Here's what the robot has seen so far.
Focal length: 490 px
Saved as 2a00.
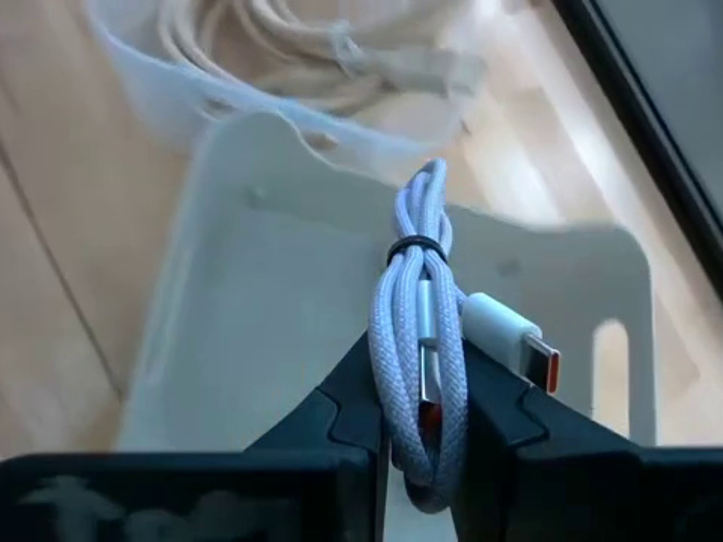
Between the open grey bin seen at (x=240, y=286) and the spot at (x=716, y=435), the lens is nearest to the open grey bin seen at (x=240, y=286).
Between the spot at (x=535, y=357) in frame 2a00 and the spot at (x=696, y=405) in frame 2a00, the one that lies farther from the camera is the spot at (x=696, y=405) in frame 2a00.
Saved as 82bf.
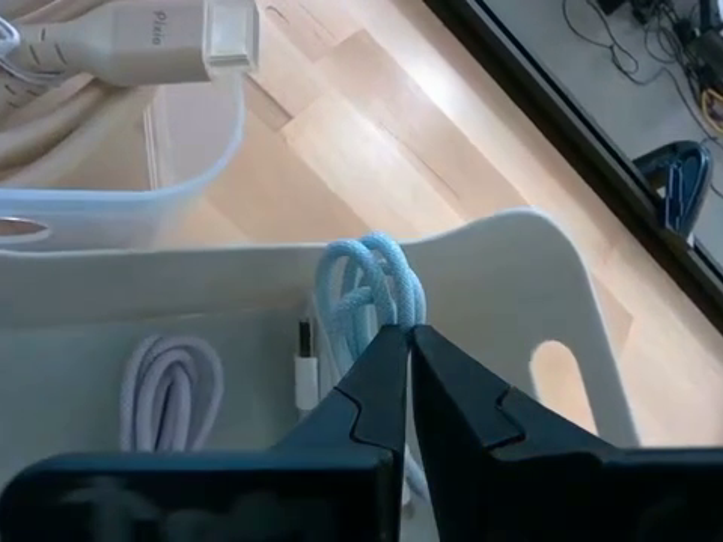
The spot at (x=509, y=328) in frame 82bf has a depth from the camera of seventeen centimetres.
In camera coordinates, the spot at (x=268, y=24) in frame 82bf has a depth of twenty-three centimetres.
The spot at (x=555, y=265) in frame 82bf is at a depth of fifteen centimetres.
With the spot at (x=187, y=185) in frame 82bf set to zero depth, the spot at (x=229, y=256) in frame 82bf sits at three centimetres.
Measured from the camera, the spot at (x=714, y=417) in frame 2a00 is thirty-one centimetres away.
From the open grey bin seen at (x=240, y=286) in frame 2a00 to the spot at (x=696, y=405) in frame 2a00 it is thirty centimetres.
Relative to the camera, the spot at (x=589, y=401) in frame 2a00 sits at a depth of twenty-two centimetres.
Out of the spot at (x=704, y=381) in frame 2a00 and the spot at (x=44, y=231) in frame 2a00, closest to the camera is the spot at (x=44, y=231) in frame 2a00.
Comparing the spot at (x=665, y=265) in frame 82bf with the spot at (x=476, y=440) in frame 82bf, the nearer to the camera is the spot at (x=476, y=440) in frame 82bf.
